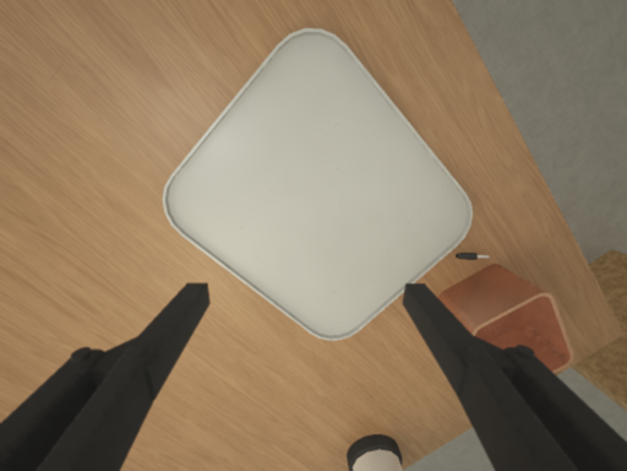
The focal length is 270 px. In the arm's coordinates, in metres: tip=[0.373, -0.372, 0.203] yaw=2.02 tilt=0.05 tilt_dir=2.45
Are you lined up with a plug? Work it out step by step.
Plug: at (470, 256)
Spot straight below the gripper: (298, 205)
Offset right in the picture ≈ 0.215 m
Offset up in the picture ≈ -0.063 m
Picture right, in the arm's axes = (cos(yaw), sin(yaw)) = (cos(2.02), sin(2.02)) = (-0.434, 0.901)
Picture up, in the arm's axes = (-sin(yaw), cos(yaw)) = (-0.901, -0.434)
Move = offset right × picture right + offset up × picture up = 0.215 × (-0.434, 0.901) + (-0.063) × (-0.901, -0.434) = (-0.037, 0.221) m
Goal = tip + move = (0.373, -0.372) + (-0.037, 0.221) = (0.336, -0.151) m
Distance to move = √((-0.037)² + 0.221²) = 0.224 m
Lined up (within 0.02 m)? 0.224 ≥ 0.02, so no
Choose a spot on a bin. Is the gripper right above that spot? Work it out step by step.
Bin: at (518, 326)
Spot straight below the gripper: (298, 205)
Offset right in the picture ≈ 0.316 m
Offset up in the picture ≈ -0.176 m
Picture right, in the arm's axes = (cos(yaw), sin(yaw)) = (cos(2.02), sin(2.02)) = (-0.434, 0.901)
Picture up, in the arm's axes = (-sin(yaw), cos(yaw)) = (-0.901, -0.434)
Move = offset right × picture right + offset up × picture up = 0.316 × (-0.434, 0.901) + (-0.176) × (-0.901, -0.434) = (0.021, 0.361) m
Goal = tip + move = (0.373, -0.372) + (0.021, 0.361) = (0.394, -0.011) m
Distance to move = √(0.021² + 0.361²) = 0.362 m
Lined up (within 0.02 m)? 0.362 ≥ 0.02, so no
